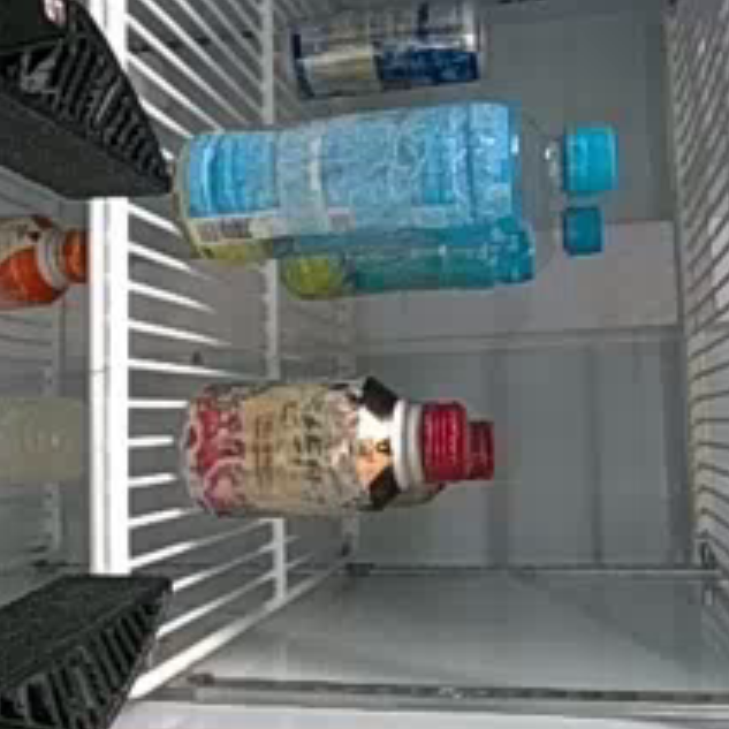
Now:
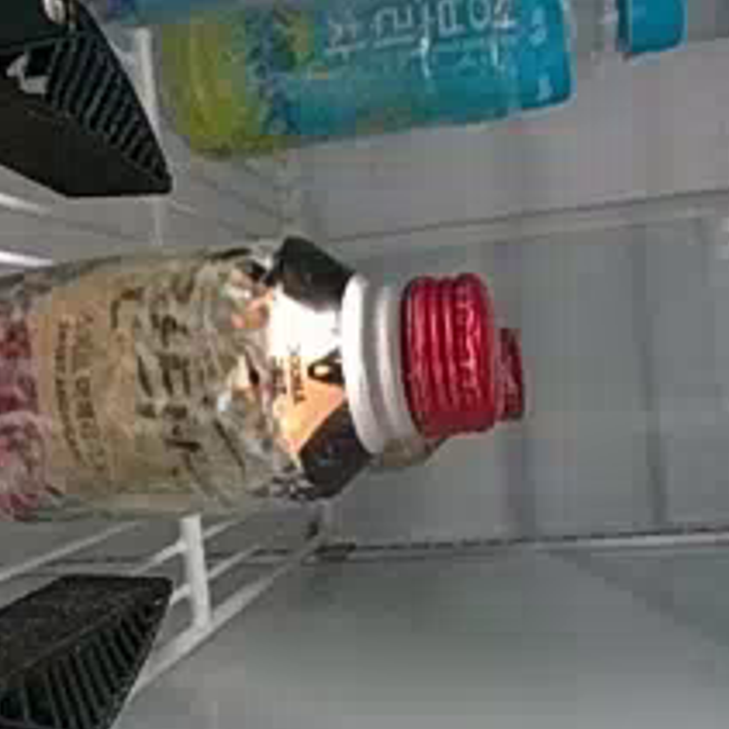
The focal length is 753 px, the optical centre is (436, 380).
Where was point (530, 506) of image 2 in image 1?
[503, 544]
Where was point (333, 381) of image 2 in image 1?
[387, 453]
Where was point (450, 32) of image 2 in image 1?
[459, 244]
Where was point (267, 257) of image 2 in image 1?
[358, 389]
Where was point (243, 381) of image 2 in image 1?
[345, 450]
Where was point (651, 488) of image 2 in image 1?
[592, 536]
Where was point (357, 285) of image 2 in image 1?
[401, 404]
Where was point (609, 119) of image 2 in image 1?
[573, 271]
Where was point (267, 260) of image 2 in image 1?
[358, 391]
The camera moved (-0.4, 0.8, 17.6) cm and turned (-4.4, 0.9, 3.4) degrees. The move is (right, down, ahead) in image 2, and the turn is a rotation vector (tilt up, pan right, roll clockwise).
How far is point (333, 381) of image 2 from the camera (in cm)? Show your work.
In image 1: (387, 453)
Lens distortion: small
With the camera's turn undone = (387, 453) rotated by (4.4, -0.9, -3.4) degrees = (378, 398)
Shift in x = 378 - 333 = 45 px
Pixels from centre = 378 - 436 = -58 px
Depth = (focal length · move right - pixels from centre · move ahead) / shift = (753 · (-0.4) - (-58) · 17.6) / 45 = (-301.2 - (-1020.8)) / 45 = 719.6 / 45 = 16.0 cm
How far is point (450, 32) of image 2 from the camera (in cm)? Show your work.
In image 1: (459, 244)
Lens distortion: small
With the camera's turn undone = (459, 244) rotated by (4.4, -0.9, -3.4) degrees = (437, 183)
Shift in y = 183 - 32 = 151 px
Pixels from centre = 183 - 380 = -197 px
Depth = (focal length · move down - pixels from centre · move ahead) / shift = (753 · 0.8 - (-197) · 17.6) / 151 = (602.4 - (-3467.2)) / 151 = 4069.6 / 151 = 27.0 cm
